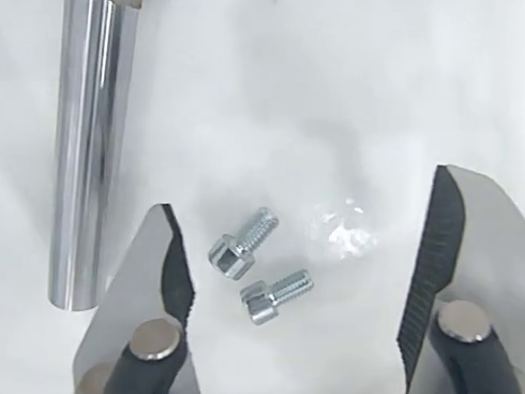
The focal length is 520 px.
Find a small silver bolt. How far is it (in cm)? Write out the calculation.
Location: (264, 301)
Endpoints: (248, 308), (311, 277)
Span in the image = sqrt((311 - 248)**2 + (308 - 277)**2) = 70 px
True span ~ 2.3 cm
Depth = focal length * true span / span in the image = 520 * 2.3 / 70 = 17.1 cm
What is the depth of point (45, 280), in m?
0.17
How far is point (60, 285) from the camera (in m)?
0.16
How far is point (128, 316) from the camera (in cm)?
9.2
